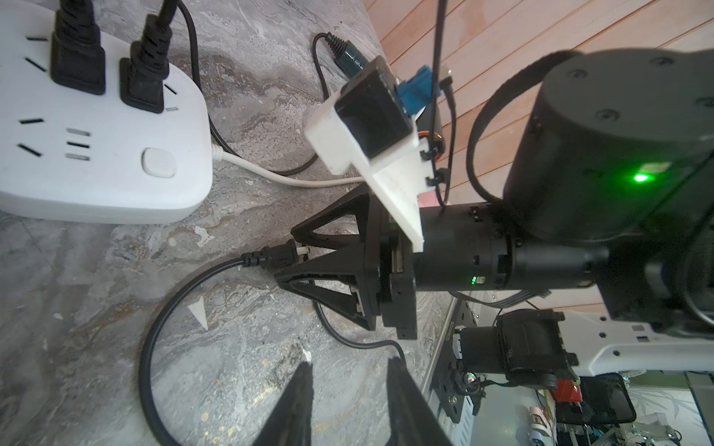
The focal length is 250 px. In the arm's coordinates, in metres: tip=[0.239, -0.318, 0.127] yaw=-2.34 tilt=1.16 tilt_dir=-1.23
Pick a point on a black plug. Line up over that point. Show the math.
Black plug: pixel (78, 70)
Going straight down, the gripper lands at: (229, 370)
Error right in the picture: about -0.117 m
Error up in the picture: about 0.119 m
Picture right, in the arm's axes = (cos(yaw), sin(yaw)) = (cos(-2.34), sin(-2.34)) = (-0.696, -0.718)
Picture up, in the arm's axes = (-sin(yaw), cos(yaw)) = (0.718, -0.696)
Move = error right * picture right + error up * picture up = -0.117 * (-0.696, -0.718) + 0.119 * (0.718, -0.696) = (0.167, 0.001) m
New position = tip + move = (0.239, -0.318) + (0.167, 0.001) = (0.406, -0.317) m
Distance to move = sqrt(0.167^2 + 0.001^2) = 0.167 m
Already lined up (within 0.02 m)? 0.167 >= 0.02, so no
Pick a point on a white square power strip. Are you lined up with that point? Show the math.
White square power strip: pixel (100, 161)
Going straight down, the gripper lands at: (229, 370)
Error right in the picture: about -0.096 m
Error up in the picture: about 0.085 m
Picture right, in the arm's axes = (cos(yaw), sin(yaw)) = (cos(-2.34), sin(-2.34)) = (-0.696, -0.718)
Picture up, in the arm's axes = (-sin(yaw), cos(yaw)) = (0.718, -0.696)
Move = error right * picture right + error up * picture up = -0.096 * (-0.696, -0.718) + 0.085 * (0.718, -0.696) = (0.128, 0.010) m
New position = tip + move = (0.239, -0.318) + (0.128, 0.010) = (0.367, -0.308) m
Distance to move = sqrt(0.128^2 + 0.010^2) = 0.128 m
Lined up (within 0.02 m)? 0.128 >= 0.02, so no
